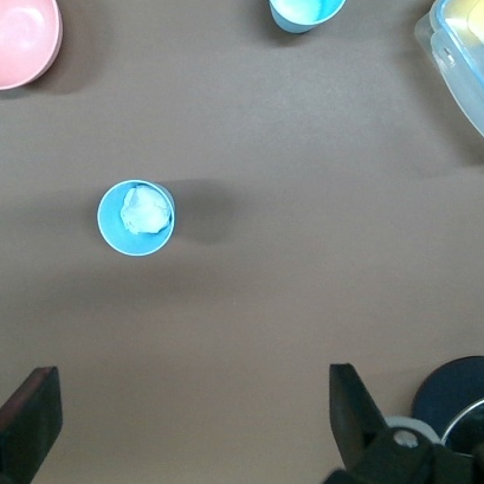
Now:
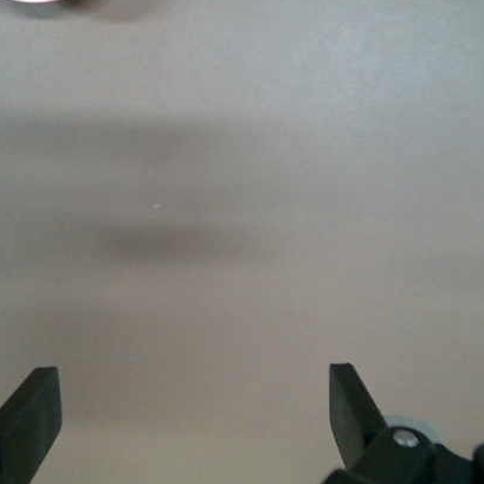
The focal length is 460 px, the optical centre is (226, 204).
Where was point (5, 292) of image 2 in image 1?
[4, 304]
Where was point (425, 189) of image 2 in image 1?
[301, 181]
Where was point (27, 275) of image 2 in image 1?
[20, 287]
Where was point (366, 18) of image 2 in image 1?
[235, 68]
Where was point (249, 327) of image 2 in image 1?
[192, 304]
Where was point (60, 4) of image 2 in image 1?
[24, 87]
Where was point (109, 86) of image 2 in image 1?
[65, 139]
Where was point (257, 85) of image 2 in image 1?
[168, 124]
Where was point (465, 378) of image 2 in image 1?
[364, 321]
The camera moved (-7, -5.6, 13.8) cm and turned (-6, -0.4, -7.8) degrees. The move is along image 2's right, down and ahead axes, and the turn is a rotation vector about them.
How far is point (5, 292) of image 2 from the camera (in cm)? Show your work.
In image 1: (4, 304)
Lens distortion: small
Without the rotation = (4, 304) rotated by (6, 0.4, 7.8) degrees = (3, 224)
Shift in y = 224 - 292 = -68 px
Pixels from centre = 224 - 204 = 20 px
Depth = (focal length · move down - pixels from centre · move ahead) / shift = (460 · (-5.6) - 20 · 13.8) / (-68) = (-2576 - 276) / (-68) = -2852 / (-68) = 41.9 cm
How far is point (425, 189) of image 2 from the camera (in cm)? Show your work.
In image 1: (301, 181)
Lens distortion: small
Without the rotation = (301, 181) rotated by (6, 0.4, 7.8) degrees = (311, 143)
Shift in x = 311 - 425 = -114 px
Pixels from centre = 311 - 226 = 85 px
Depth = (focal length · move right - pixels from centre · move ahead) / shift = (460 · (-7) - 85 · 13.8) / (-114) = (-3220 - 1173) / (-114) = -4393 / (-114) = 38.5 cm
